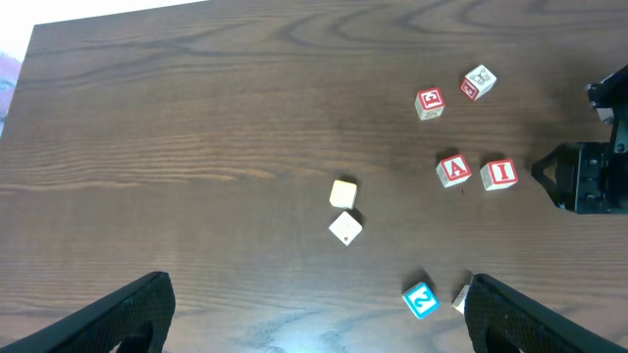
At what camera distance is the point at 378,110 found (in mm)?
473

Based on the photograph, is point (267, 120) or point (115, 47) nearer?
point (267, 120)

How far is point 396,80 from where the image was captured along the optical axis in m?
0.482

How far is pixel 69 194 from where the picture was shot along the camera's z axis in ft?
1.678

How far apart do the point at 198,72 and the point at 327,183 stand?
301 millimetres

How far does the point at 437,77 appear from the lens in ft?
1.555

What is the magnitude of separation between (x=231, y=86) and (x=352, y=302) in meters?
0.379

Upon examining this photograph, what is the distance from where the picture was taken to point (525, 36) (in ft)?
1.548

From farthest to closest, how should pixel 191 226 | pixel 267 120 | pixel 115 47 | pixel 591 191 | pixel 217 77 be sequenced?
pixel 115 47
pixel 217 77
pixel 267 120
pixel 191 226
pixel 591 191

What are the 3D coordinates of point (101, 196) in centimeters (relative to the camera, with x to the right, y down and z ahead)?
(-34.1, 3.2, 50.1)

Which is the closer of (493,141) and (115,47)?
(493,141)

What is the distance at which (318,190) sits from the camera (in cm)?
45.1

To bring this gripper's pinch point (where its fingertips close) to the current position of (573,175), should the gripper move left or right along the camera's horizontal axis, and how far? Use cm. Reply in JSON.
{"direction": "right", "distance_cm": 23.7}

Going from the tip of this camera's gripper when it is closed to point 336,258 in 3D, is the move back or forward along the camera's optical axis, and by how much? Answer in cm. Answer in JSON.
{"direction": "forward", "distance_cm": 32.6}

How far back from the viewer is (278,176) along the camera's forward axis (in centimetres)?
46.7

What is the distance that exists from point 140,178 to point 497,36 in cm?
59.3

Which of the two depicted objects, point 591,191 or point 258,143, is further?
point 258,143

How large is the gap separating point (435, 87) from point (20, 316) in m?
0.697

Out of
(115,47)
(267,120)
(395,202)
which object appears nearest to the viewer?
(395,202)

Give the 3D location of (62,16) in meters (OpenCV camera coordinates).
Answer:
(-0.505, -0.319, 0.627)

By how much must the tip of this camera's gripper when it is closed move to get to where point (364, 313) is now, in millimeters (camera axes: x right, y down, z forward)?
(61, 137, 303)

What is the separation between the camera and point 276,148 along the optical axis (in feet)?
1.573

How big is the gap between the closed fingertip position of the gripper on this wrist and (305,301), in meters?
0.342

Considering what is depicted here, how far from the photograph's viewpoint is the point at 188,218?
46.9cm

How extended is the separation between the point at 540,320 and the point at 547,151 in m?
0.446

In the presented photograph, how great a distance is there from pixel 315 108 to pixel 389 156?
0.135 meters

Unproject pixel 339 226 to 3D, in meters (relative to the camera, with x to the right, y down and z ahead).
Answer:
(0.028, 0.063, 0.402)
